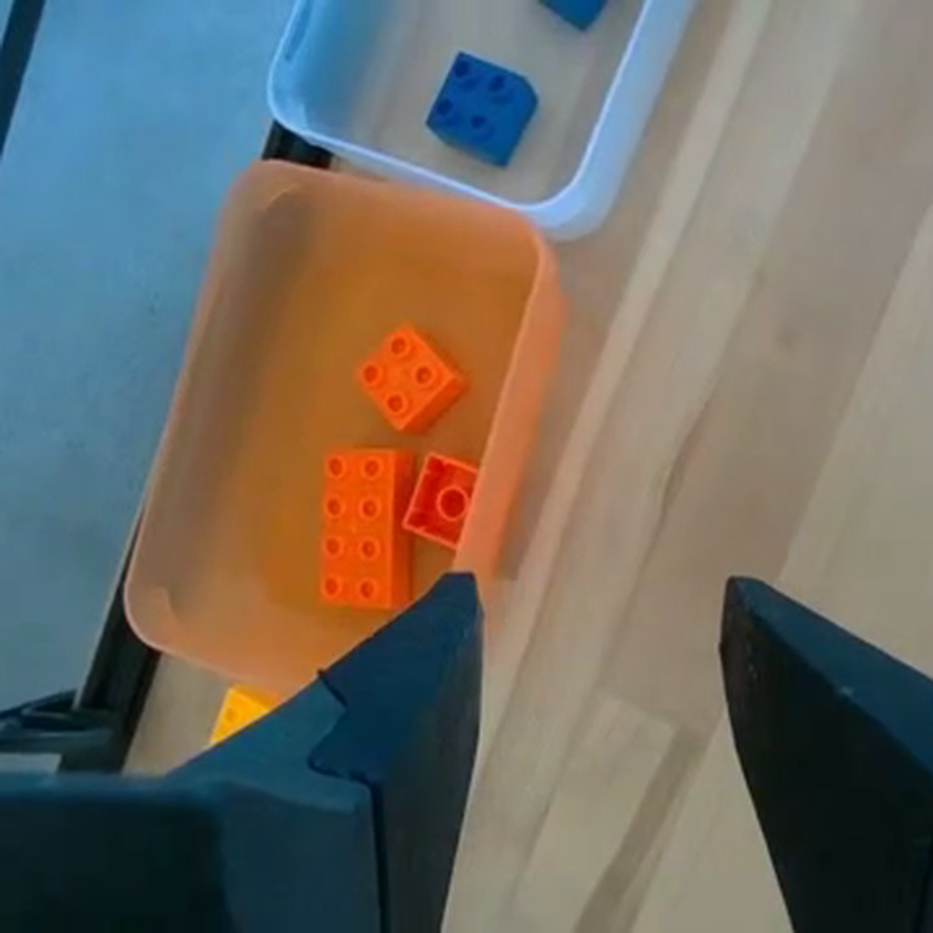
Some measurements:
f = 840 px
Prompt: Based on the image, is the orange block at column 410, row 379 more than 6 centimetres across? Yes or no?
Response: no

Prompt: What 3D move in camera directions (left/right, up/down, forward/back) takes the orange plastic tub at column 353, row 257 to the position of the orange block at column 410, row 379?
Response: 2.7 centimetres to the right, then 5.4 centimetres down, then 1.8 centimetres back

